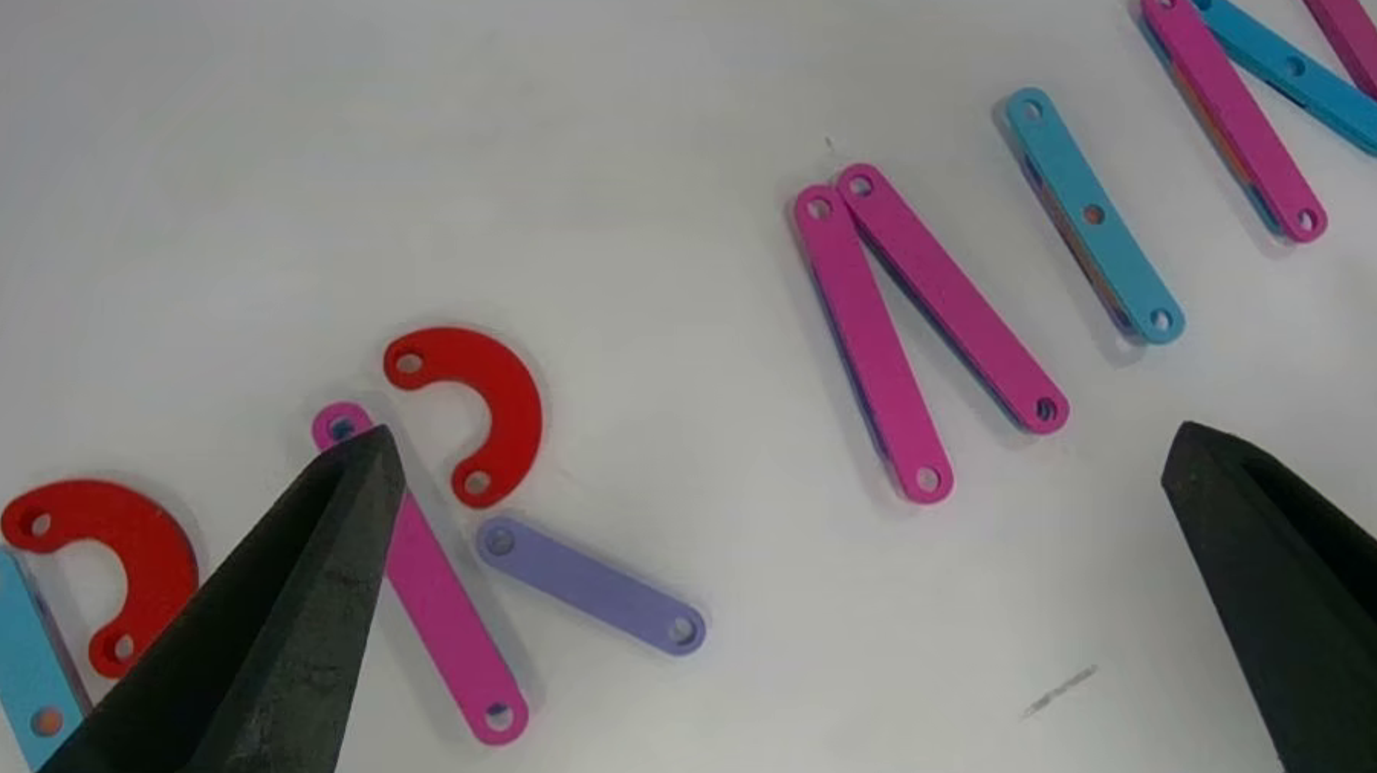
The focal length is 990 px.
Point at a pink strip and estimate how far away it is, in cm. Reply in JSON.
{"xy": [419, 575], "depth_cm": 33.4}
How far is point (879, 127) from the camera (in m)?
0.401
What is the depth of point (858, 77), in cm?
40.4
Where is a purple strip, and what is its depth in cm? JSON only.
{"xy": [592, 584], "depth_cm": 34.8}
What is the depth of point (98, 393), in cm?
34.3
